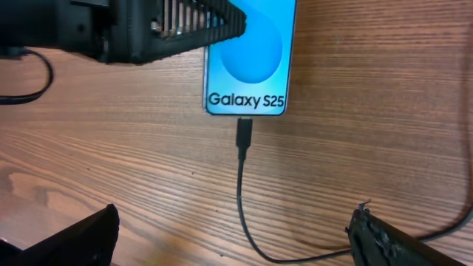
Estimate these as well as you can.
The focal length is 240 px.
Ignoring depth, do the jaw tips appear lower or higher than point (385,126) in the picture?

Lower

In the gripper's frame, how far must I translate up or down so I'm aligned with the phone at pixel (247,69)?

Up: 0.041 metres

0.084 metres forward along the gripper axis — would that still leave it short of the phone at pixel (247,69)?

Yes

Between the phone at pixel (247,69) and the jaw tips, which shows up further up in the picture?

The phone at pixel (247,69)

